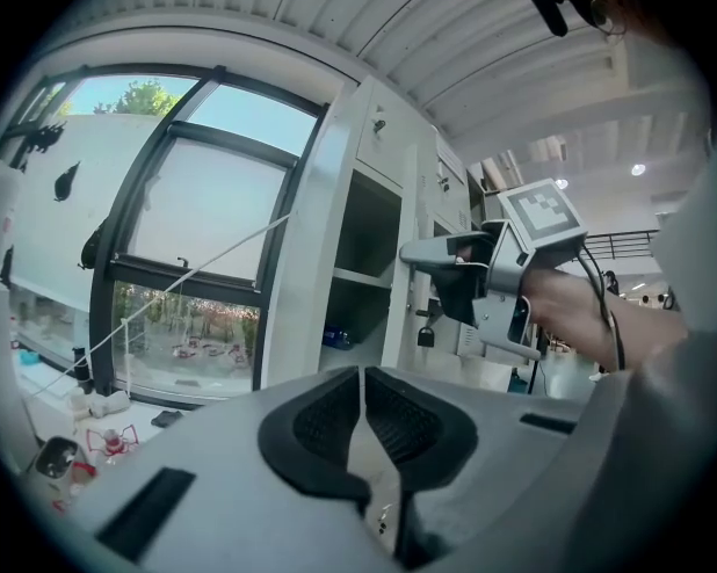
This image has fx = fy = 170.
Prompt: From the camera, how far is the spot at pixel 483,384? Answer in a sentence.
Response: The camera sees the spot at pixel 483,384 at a depth of 73.1 cm.

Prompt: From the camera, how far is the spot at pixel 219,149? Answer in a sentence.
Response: The z-distance from the camera to the spot at pixel 219,149 is 71.4 cm.

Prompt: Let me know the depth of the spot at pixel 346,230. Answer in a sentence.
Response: The camera sees the spot at pixel 346,230 at a depth of 66.7 cm.

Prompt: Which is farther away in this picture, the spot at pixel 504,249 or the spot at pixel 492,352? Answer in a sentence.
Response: Comparing the spot at pixel 504,249 with the spot at pixel 492,352, the object at greater depth is the spot at pixel 492,352.

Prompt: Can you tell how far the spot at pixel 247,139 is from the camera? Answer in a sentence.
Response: The spot at pixel 247,139 lies at roughly 76.3 cm from the camera.

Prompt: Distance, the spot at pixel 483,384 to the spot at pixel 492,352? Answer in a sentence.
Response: The distance of the spot at pixel 483,384 from the spot at pixel 492,352 is about 42.4 cm.

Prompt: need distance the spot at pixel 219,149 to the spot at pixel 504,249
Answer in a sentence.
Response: As the crow flies, the spot at pixel 219,149 to the spot at pixel 504,249 is 137.4 cm.

